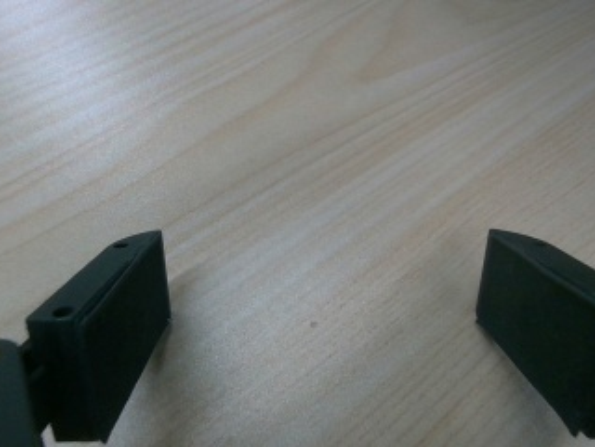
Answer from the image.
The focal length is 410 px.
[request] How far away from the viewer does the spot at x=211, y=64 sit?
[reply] approximately 14.9 centimetres
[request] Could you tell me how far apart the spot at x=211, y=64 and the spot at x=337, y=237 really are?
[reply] approximately 8.4 centimetres
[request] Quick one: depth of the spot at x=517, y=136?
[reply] approximately 13.5 centimetres
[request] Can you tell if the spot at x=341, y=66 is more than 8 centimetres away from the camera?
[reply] yes
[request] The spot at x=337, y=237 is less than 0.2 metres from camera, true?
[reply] yes
